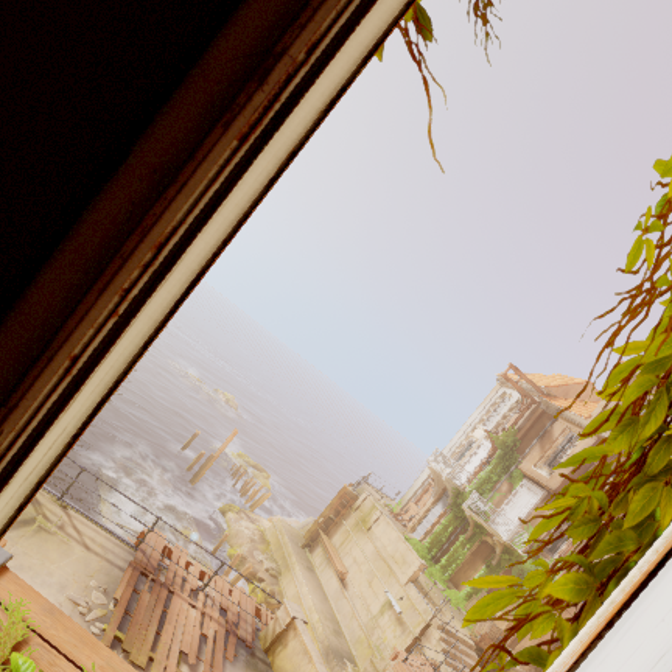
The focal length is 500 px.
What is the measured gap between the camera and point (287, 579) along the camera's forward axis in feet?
94.4

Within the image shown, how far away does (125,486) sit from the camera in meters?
29.4

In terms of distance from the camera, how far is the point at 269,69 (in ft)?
2.49

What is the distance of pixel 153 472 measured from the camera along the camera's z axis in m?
34.8

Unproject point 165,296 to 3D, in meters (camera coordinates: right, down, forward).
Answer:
(-0.31, -0.07, 0.89)

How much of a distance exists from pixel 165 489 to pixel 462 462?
20924mm

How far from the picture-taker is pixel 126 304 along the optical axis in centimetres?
78

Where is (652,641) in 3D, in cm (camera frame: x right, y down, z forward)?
(55, 54, 88)

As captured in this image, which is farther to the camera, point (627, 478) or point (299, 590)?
point (299, 590)

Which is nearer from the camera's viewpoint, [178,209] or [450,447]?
[178,209]

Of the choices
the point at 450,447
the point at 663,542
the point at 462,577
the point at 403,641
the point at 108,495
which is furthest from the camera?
the point at 450,447

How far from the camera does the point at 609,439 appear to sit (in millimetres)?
1579

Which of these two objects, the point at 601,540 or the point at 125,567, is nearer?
the point at 601,540

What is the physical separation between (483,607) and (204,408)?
67069 millimetres

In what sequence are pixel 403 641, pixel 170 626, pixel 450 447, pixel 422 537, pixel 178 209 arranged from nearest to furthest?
pixel 178 209 → pixel 170 626 → pixel 403 641 → pixel 422 537 → pixel 450 447

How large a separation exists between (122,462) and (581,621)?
34823 millimetres

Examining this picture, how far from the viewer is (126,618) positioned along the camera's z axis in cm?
935

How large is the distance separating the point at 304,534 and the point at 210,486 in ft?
36.2

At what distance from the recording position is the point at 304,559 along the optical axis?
30.8 m

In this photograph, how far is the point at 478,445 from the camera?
114 feet

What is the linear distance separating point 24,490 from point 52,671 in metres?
1.81

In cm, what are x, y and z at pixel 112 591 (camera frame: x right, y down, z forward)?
(-472, 540, 974)

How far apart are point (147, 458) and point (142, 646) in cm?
3109
